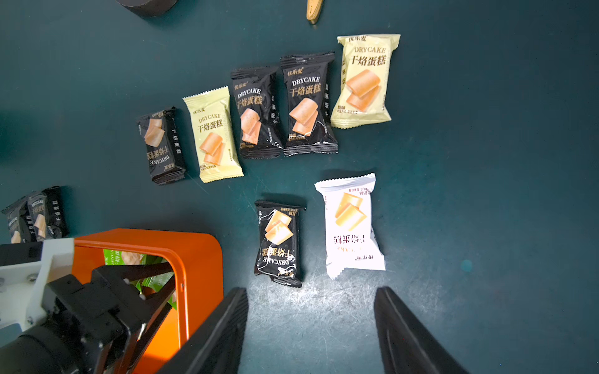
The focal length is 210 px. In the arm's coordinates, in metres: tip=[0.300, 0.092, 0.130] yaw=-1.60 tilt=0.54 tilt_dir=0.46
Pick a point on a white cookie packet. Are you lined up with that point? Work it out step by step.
White cookie packet: at (352, 247)
Spot straight below the gripper: (332, 243)
Offset right in the image ≈ 0.019 m
Offset up in the image ≈ -0.002 m
Image right, in the arm's axes = (cos(yaw), sin(yaw)) = (cos(-1.60), sin(-1.60)) = (-0.029, -1.000)
Image up, in the arm's axes = (-sin(yaw), cos(yaw)) = (1.000, -0.029)
Move = offset right × image right + offset up × image up = 0.019 × (-0.029, -1.000) + (-0.002) × (1.000, -0.029) = (-0.003, -0.019) m
Target = tip + move = (0.300, 0.092) + (-0.003, -0.019) = (0.297, 0.073) m
Length of the move = √((-0.003)² + (-0.019)²) = 0.019 m
Lined up (within 0.02 m)? 0.019 < 0.02, so yes
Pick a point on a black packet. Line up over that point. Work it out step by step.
Black packet: at (304, 68)
Spot straight below the gripper: (332, 243)
Offset right in the image ≈ -0.027 m
Offset up in the image ≈ 0.156 m
Image right, in the arm's axes = (cos(yaw), sin(yaw)) = (cos(-1.60), sin(-1.60)) = (-0.029, -1.000)
Image up, in the arm's axes = (-sin(yaw), cos(yaw)) = (1.000, -0.029)
Move = offset right × image right + offset up × image up = -0.027 × (-0.029, -1.000) + 0.156 × (1.000, -0.029) = (0.157, 0.022) m
Target = tip + move = (0.300, 0.092) + (0.157, 0.022) = (0.457, 0.114) m
Length of the move = √(0.157² + 0.022²) = 0.159 m
Lined up to begin with (within 0.02 m)? 0.159 ≥ 0.02, so no
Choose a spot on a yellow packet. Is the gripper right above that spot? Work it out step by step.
Yellow packet: at (358, 109)
Spot straight below the gripper: (332, 243)
Offset right in the image ≈ 0.024 m
Offset up in the image ≈ 0.115 m
Image right, in the arm's axes = (cos(yaw), sin(yaw)) = (cos(-1.60), sin(-1.60)) = (-0.029, -1.000)
Image up, in the arm's axes = (-sin(yaw), cos(yaw)) = (1.000, -0.029)
Move = offset right × image right + offset up × image up = 0.024 × (-0.029, -1.000) + 0.115 × (1.000, -0.029) = (0.114, -0.027) m
Target = tip + move = (0.300, 0.092) + (0.114, -0.027) = (0.414, 0.065) m
Length of the move = √(0.114² + (-0.027)²) = 0.117 m
Lined up (within 0.02 m)? 0.117 ≥ 0.02, so no
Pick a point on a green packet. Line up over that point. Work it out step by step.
Green packet: at (115, 257)
Spot straight below the gripper: (332, 243)
Offset right in the image ≈ -0.278 m
Offset up in the image ≈ -0.039 m
Image right, in the arm's axes = (cos(yaw), sin(yaw)) = (cos(-1.60), sin(-1.60)) = (-0.029, -1.000)
Image up, in the arm's axes = (-sin(yaw), cos(yaw)) = (1.000, -0.029)
Move = offset right × image right + offset up × image up = -0.278 × (-0.029, -1.000) + (-0.039) × (1.000, -0.029) = (-0.031, 0.279) m
Target = tip + move = (0.300, 0.092) + (-0.031, 0.279) = (0.269, 0.371) m
Length of the move = √((-0.031)² + 0.279²) = 0.281 m
Lined up to begin with (within 0.02 m)? 0.281 ≥ 0.02, so no
